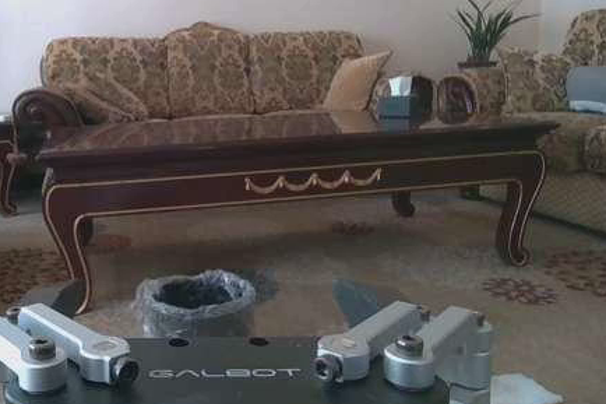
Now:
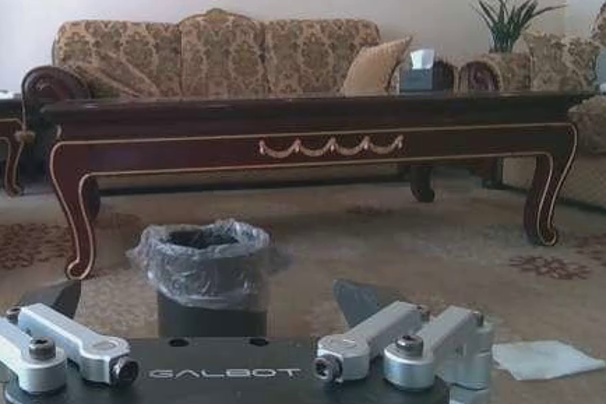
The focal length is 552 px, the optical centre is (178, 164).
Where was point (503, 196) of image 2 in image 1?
[479, 208]
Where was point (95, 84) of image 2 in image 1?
[84, 105]
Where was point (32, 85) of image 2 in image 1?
[23, 108]
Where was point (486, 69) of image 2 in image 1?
[463, 84]
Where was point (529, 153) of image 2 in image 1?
[500, 180]
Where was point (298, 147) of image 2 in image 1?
[282, 182]
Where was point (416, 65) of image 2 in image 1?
[395, 91]
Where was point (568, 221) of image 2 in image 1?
[539, 238]
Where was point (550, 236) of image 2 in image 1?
[521, 257]
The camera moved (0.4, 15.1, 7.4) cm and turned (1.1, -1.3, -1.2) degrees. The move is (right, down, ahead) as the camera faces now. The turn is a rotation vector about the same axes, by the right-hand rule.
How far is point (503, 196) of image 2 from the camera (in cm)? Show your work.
Same point in image 1: (479, 208)
Lens distortion: small
With the camera's turn undone = (479, 208) rotated by (-1.1, 1.3, 1.2) degrees = (495, 226)
Disparity in y = 226 − 196 = 30 px
Pixels from centre = 226 − 164 = 62 px
Depth = (focal length × move down − pixels from centre × move ahead) / disparity = (552 × 15.1 − 62 × 7.4) / 30 = (8335.2 − 458.8) / 30 = 7876.4 / 30 = 262.5 cm
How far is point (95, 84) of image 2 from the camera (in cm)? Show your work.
Same point in image 1: (84, 105)
Lens distortion: small
With the camera's turn undone = (84, 105) rotated by (-1.1, 1.3, 1.2) degrees = (98, 114)
Disparity in y = 114 − 84 = 30 px
Pixels from centre = 114 − 164 = -50 px
Depth = (focal length × move down − pixels from centre × move ahead) / disparity = (552 × 15.1 − (-50) × 7.4) / 30 = (8335.2 − (-370)) / 30 = 8705.2 / 30 = 290.2 cm
